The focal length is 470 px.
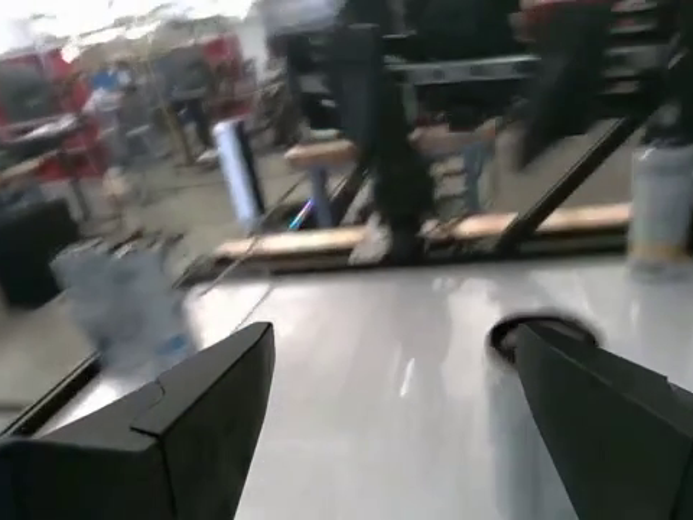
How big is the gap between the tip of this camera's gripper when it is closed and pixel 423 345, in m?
0.415

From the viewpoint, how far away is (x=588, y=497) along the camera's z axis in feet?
0.258

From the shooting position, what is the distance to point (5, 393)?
234.3 cm

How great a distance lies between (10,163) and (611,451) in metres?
4.316

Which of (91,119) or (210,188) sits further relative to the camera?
(210,188)

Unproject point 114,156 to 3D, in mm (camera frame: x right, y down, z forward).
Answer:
(-1994, -889, 4072)

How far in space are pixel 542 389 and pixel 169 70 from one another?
187.85 inches

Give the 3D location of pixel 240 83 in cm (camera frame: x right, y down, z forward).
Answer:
(-101.4, -169.4, 451.1)

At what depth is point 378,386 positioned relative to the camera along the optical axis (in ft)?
1.526

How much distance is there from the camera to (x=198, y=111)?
4432 mm

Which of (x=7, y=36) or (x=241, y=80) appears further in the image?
(x=241, y=80)

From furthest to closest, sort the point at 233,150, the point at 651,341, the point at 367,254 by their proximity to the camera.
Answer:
the point at 233,150 → the point at 367,254 → the point at 651,341

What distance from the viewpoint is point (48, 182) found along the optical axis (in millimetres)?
3727

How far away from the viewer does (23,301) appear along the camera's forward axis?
10.794 feet

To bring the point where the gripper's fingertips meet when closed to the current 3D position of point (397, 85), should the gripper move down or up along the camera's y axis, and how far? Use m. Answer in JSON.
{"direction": "up", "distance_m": 0.108}

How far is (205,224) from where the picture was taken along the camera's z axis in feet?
12.154

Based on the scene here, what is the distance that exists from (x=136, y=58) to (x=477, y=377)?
14.815 feet

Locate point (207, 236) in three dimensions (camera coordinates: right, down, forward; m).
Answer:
(-1.024, -0.175, 3.477)

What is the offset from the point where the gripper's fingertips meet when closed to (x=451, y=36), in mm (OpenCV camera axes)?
(36, -125, 111)

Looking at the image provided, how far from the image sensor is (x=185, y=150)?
4443 mm

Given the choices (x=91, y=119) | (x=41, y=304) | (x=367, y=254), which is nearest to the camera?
(x=367, y=254)

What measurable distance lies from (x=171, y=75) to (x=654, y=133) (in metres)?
4.465

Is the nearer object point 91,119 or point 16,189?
point 16,189

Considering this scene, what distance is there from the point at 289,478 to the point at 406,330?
22.2 centimetres

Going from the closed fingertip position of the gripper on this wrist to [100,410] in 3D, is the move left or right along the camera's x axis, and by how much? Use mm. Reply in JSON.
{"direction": "left", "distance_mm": 47}

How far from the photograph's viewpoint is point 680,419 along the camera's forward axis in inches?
2.42

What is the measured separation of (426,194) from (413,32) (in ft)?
1.378
